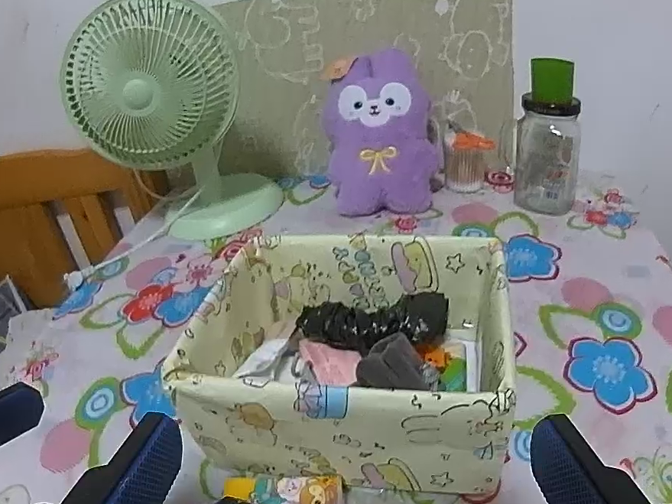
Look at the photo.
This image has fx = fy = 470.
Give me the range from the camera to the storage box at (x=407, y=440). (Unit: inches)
Approximately 9.5 in

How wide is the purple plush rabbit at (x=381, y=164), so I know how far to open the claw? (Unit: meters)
Approximately 0.123 m

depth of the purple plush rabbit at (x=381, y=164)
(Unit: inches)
Approximately 21.6 in

